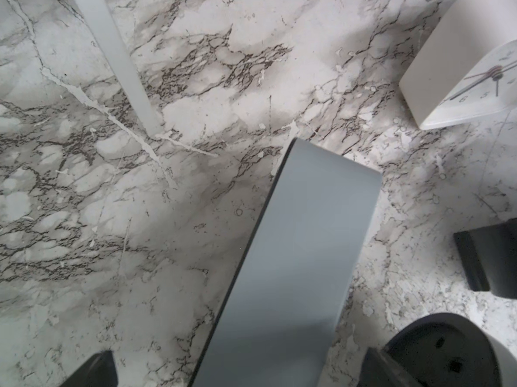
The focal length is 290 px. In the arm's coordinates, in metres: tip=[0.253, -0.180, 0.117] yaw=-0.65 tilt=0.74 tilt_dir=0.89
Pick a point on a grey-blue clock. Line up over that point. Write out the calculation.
Grey-blue clock: at (294, 275)
Spot straight below the gripper: (232, 358)
Offset right in the picture: about 0.024 m
Offset up in the picture: about 0.027 m
Picture right, in the arm's axes = (cos(yaw), sin(yaw)) = (cos(-0.65), sin(-0.65)) = (0.796, -0.605)
Picture up, in the arm's axes = (-sin(yaw), cos(yaw)) = (0.605, 0.796)
Move = offset right * picture right + offset up * picture up = 0.024 * (0.796, -0.605) + 0.027 * (0.605, 0.796) = (0.035, 0.007) m
New position = tip + move = (0.253, -0.180) + (0.035, 0.007) = (0.288, -0.173) m
Length of the move = sqrt(0.035^2 + 0.007^2) = 0.036 m
Lined up before moving (within 0.02 m)? 0.036 >= 0.02, so no
